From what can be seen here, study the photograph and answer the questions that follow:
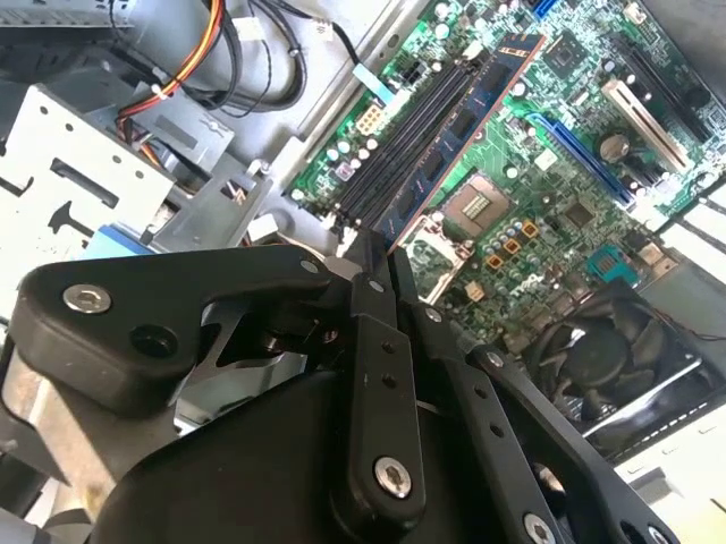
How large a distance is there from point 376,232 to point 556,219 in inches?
9.38

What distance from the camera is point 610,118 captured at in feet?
1.019

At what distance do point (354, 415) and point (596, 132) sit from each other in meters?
0.320

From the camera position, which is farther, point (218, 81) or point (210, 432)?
point (218, 81)

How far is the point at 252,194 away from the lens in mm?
310

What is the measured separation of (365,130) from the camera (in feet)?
1.007

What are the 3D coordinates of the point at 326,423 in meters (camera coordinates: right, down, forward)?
(-0.006, 0.026, 0.076)

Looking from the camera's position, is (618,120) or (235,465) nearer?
(235,465)

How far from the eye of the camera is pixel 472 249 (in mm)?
358

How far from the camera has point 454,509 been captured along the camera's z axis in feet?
0.228

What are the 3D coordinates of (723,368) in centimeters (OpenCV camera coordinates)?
(20.0, 5.4, 24.6)

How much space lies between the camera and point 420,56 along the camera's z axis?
0.958ft

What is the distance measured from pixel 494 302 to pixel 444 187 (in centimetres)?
11.4

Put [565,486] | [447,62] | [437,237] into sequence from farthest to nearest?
[437,237] → [447,62] → [565,486]

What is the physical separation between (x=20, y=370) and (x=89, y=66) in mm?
254

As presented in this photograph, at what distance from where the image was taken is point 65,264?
7.2cm

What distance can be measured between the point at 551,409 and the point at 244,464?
2.91 inches

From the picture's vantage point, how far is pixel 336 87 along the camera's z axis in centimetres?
31.7

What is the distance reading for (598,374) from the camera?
11.18 inches

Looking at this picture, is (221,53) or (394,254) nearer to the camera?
(394,254)

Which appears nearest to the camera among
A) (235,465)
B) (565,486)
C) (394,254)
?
(235,465)

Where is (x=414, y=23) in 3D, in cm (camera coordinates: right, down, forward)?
(3.4, -16.2, 29.1)

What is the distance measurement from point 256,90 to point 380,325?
0.272 meters
